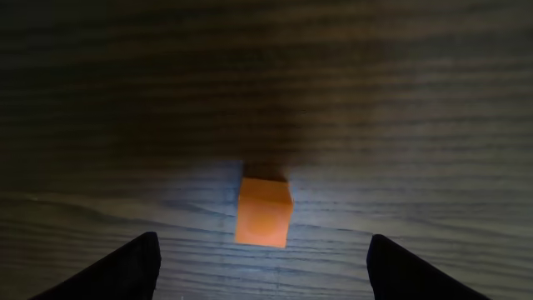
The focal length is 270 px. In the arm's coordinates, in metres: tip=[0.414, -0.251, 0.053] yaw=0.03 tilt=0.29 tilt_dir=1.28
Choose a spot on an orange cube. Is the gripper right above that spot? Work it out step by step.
Orange cube: at (265, 200)
Spot straight below the gripper: (259, 212)
Offset right in the picture: about 0.002 m
Offset up in the picture: about 0.006 m
Picture right, in the arm's axes = (cos(yaw), sin(yaw)) = (cos(0.03), sin(0.03)) = (1.000, 0.030)
Picture up, in the arm's axes = (-sin(yaw), cos(yaw)) = (-0.030, 1.000)
Move = offset right * picture right + offset up * picture up = 0.002 * (1.000, 0.030) + 0.006 * (-0.030, 1.000) = (0.002, 0.006) m
Goal = tip + move = (0.414, -0.251) + (0.002, 0.006) = (0.416, -0.245) m
Length of the move = sqrt(0.002^2 + 0.006^2) = 0.006 m
Lined up (within 0.02 m)? 0.006 < 0.02, so yes
